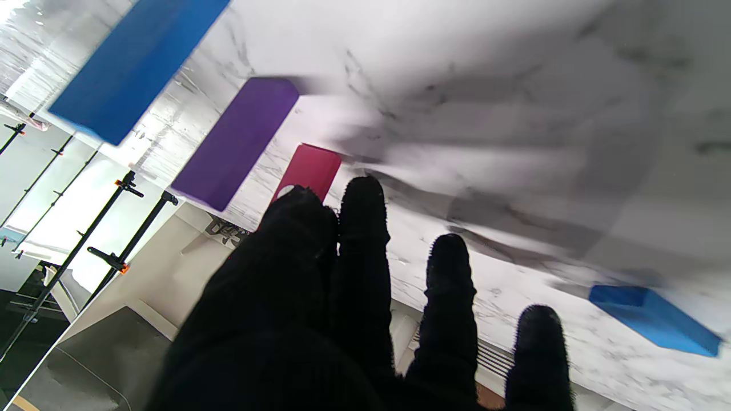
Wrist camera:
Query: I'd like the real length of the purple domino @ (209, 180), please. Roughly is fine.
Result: 4 cm
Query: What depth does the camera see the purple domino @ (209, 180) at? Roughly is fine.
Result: 9 cm
